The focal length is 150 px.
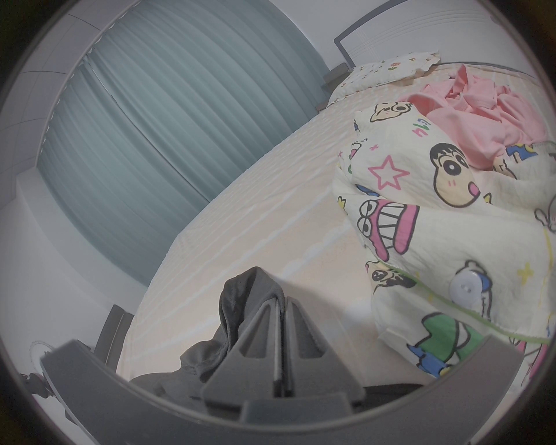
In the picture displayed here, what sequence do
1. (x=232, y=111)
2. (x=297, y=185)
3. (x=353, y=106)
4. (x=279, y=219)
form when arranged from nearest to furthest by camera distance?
1. (x=279, y=219)
2. (x=297, y=185)
3. (x=353, y=106)
4. (x=232, y=111)

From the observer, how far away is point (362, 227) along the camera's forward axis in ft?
0.321

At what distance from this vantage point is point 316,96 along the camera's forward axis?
3.821 feet

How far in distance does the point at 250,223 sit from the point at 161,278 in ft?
1.832

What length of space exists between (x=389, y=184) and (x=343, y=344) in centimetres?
11.7

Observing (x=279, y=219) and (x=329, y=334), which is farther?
(x=279, y=219)

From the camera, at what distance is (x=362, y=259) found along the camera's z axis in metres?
0.117

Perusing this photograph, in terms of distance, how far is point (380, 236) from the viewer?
0.265ft

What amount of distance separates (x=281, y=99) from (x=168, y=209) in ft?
4.829

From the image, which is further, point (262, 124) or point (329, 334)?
point (262, 124)

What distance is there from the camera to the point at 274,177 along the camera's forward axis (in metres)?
0.436

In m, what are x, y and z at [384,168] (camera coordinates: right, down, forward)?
(0.075, -0.038, 0.088)

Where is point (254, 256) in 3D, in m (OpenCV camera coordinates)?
(-0.034, 0.051, 0.220)

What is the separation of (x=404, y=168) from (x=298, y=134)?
2.549 ft

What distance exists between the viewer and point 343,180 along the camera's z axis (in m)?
0.137

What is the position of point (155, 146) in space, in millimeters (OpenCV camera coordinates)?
(-1074, -668, 994)

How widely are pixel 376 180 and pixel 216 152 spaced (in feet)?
4.466

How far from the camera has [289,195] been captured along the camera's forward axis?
28.8 centimetres

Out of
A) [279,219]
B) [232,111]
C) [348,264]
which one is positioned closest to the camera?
[348,264]

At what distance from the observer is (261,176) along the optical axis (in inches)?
21.75

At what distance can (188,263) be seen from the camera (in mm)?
401

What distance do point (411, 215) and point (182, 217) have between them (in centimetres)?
164.4

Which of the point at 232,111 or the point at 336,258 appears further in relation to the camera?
the point at 232,111
